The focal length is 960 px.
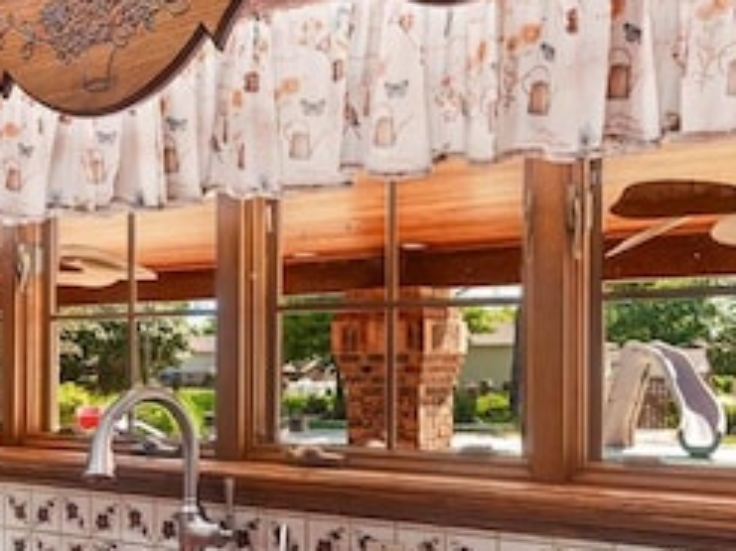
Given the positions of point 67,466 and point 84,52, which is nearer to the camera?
point 84,52

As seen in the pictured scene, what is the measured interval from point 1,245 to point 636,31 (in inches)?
62.5

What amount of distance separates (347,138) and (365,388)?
20.2 inches

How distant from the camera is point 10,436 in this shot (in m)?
2.23

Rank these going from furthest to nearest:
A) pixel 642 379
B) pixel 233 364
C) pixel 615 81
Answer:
pixel 233 364 → pixel 642 379 → pixel 615 81

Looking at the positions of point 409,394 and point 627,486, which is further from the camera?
point 409,394

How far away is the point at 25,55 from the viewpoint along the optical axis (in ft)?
4.96

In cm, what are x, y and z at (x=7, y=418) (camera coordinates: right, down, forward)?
(-88, 35, 224)

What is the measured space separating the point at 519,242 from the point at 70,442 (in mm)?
1161

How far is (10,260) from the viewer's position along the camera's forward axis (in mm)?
2287

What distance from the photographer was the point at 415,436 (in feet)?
5.94

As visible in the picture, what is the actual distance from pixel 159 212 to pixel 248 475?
2.19 ft

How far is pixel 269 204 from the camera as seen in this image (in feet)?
6.46

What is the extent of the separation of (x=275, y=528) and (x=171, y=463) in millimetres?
313

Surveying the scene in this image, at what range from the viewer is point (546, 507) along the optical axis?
1.52 m

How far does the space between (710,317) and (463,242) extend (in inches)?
17.6

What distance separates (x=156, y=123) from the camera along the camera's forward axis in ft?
6.04

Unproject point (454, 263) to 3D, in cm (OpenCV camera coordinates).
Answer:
(16, -2, 181)

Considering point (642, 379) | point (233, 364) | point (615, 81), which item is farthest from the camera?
point (233, 364)

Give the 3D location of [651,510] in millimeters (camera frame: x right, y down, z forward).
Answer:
(416, 352, 1443)

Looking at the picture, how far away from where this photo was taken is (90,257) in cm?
224

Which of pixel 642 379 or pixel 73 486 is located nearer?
pixel 642 379

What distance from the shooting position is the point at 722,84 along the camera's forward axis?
51.3 inches
